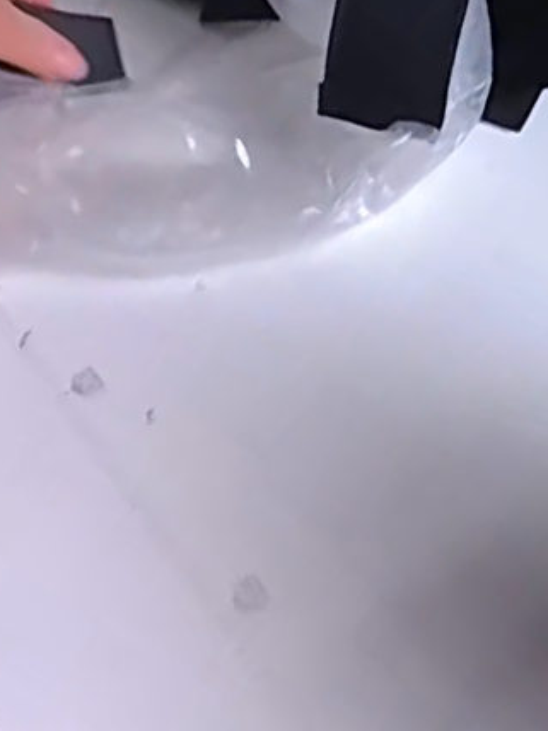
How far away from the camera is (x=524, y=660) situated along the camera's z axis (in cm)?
32.2

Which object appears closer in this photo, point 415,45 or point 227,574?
point 227,574

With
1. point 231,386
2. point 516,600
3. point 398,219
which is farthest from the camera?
point 398,219

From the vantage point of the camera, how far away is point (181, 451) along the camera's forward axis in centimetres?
36.2

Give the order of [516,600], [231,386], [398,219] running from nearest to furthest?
[516,600] < [231,386] < [398,219]

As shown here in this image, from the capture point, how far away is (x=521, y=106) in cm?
46.4

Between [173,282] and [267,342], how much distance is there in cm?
4.5

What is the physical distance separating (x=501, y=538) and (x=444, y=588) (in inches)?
1.05

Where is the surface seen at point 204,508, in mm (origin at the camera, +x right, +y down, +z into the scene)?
(-23, 48, 349)

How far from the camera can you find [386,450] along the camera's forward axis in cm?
36.3

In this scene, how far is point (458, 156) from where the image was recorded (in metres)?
0.444

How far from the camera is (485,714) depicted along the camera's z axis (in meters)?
0.312

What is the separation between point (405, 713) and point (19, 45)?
308 millimetres

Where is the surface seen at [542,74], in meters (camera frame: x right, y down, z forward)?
(0.127, -0.138, 0.469)

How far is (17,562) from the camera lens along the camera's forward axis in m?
0.334

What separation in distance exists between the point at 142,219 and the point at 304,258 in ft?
0.215

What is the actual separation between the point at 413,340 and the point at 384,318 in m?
0.014

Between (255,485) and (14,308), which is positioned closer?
(255,485)

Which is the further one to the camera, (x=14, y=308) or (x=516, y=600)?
(x=14, y=308)

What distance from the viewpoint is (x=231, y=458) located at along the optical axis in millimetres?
361

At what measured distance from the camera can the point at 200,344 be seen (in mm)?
385

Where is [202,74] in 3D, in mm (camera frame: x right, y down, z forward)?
(-32, -132, 454)

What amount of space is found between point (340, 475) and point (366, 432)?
0.019 metres
